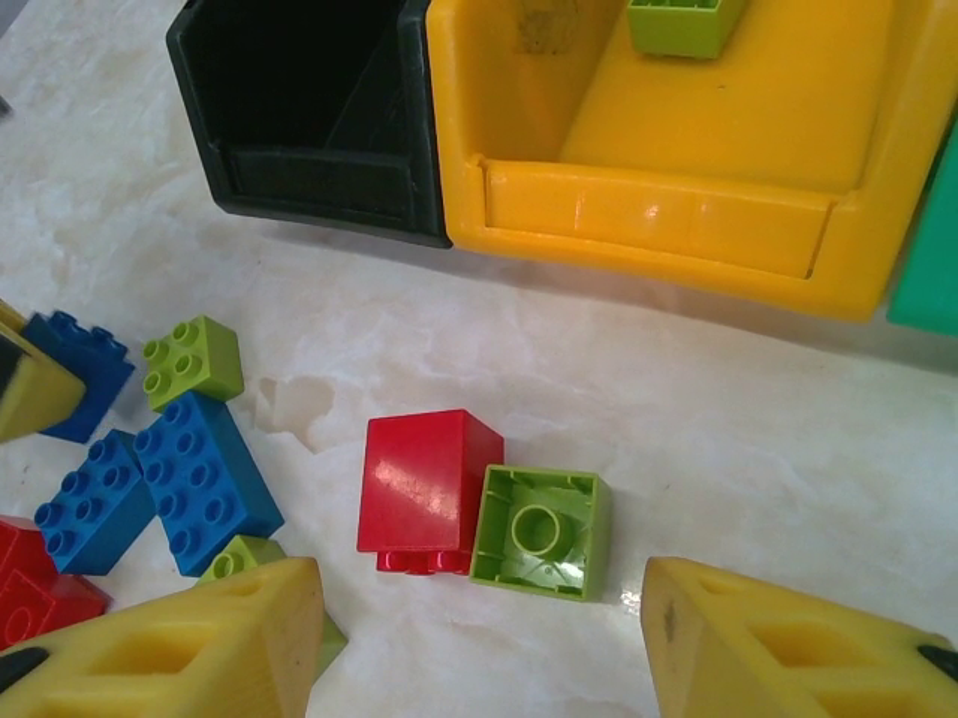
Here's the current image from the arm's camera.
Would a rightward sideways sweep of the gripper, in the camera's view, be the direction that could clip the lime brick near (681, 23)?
yes
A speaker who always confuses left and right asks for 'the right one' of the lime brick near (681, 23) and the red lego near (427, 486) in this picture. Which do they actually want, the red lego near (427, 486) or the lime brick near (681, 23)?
the red lego
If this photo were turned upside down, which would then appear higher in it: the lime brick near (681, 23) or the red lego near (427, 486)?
the red lego
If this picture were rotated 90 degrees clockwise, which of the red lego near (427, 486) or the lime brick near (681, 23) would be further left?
the red lego
